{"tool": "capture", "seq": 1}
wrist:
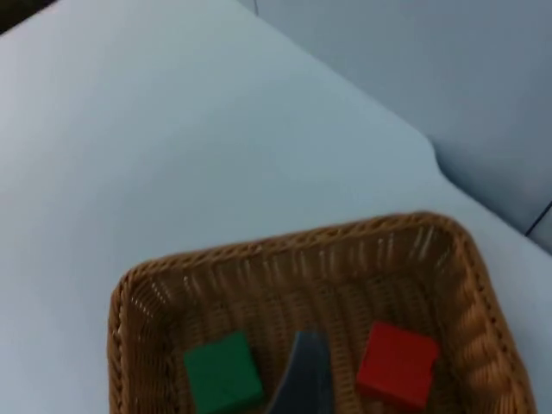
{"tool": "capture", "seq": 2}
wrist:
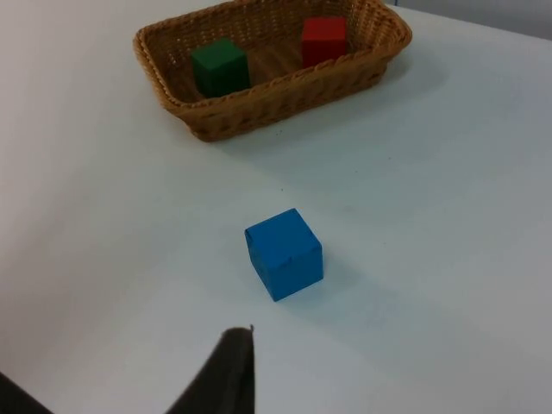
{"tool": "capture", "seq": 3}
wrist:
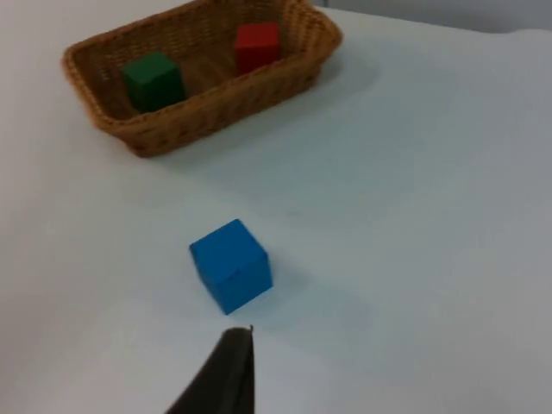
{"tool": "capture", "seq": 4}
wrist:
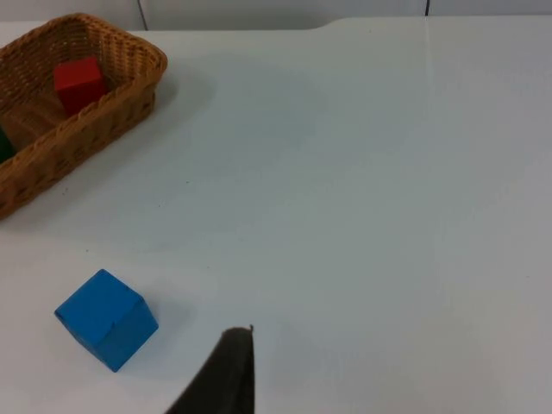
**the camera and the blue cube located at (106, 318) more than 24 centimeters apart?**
yes

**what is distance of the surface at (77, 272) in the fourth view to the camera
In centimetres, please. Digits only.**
48.4

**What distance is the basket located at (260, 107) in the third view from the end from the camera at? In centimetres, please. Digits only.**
56.8

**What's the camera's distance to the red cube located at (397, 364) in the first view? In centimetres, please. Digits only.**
38.0

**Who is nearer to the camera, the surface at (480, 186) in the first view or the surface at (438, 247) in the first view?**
surface at (438, 247) in the first view

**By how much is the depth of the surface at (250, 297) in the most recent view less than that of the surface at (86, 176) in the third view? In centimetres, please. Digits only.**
12.2

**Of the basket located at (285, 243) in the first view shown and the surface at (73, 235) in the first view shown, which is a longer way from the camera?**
surface at (73, 235) in the first view shown

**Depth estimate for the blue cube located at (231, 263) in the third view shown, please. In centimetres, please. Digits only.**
41.8

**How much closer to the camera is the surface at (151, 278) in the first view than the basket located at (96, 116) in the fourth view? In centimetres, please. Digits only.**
10.1

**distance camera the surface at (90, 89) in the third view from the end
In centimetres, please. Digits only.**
68.2

